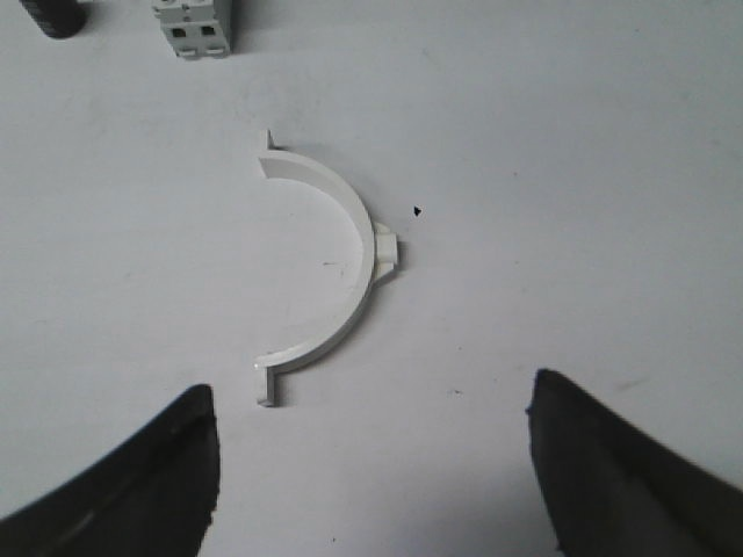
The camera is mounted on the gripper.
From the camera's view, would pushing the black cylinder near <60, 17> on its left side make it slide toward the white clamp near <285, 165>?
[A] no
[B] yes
[B]
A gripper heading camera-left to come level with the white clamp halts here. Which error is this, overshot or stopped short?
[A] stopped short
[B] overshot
[A]
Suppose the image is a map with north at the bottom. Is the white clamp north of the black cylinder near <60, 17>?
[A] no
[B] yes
[B]
